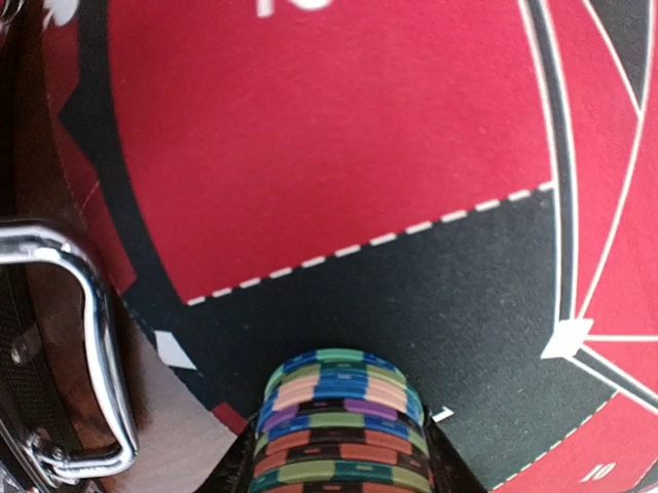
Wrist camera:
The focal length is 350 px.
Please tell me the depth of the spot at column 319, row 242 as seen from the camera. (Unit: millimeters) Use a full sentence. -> The camera sees the spot at column 319, row 242 at a depth of 70 mm.
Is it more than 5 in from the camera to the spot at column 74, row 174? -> No
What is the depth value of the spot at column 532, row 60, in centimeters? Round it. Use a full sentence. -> In this image, the depth of the spot at column 532, row 60 is roughly 5 cm.
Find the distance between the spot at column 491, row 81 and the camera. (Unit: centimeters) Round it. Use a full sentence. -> The camera is separated from the spot at column 491, row 81 by 6 cm.
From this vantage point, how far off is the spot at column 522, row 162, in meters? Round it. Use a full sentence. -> The spot at column 522, row 162 is at a depth of 0.06 m.
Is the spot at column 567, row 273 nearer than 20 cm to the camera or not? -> Yes
